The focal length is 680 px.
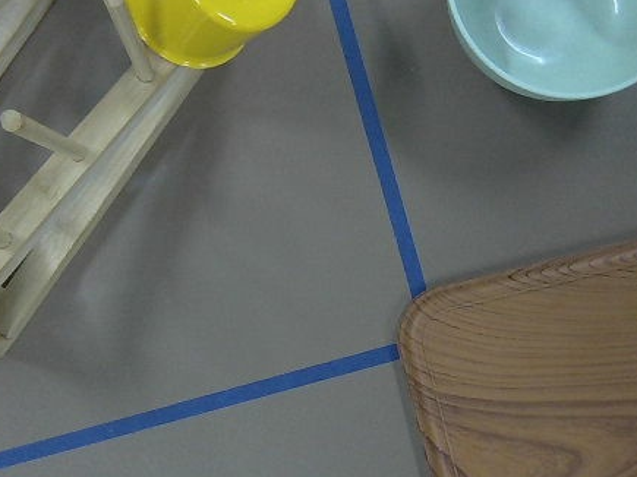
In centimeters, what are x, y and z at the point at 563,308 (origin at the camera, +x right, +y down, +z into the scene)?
(14.4, 4.1, 40.2)

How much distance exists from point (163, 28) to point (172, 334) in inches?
6.99

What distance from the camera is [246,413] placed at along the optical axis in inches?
16.16

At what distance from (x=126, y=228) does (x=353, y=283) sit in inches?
5.66

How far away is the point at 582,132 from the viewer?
42.0 centimetres

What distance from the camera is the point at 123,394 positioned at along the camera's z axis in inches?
16.22

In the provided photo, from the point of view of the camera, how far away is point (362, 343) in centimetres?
41.3

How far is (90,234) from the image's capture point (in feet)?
1.375

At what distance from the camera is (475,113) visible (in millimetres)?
423

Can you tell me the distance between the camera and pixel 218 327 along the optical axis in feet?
1.361

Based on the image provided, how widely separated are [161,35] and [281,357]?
0.196 m

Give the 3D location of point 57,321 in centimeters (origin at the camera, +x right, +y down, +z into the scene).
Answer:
(-16.1, 5.1, 41.5)

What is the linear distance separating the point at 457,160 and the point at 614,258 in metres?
0.109

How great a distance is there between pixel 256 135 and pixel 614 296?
0.769ft

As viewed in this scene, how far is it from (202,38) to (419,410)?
240 mm

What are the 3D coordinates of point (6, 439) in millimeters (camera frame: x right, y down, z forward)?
(-192, 124, 410)

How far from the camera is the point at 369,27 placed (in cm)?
42.8

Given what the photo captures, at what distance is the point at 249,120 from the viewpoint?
42.5 centimetres
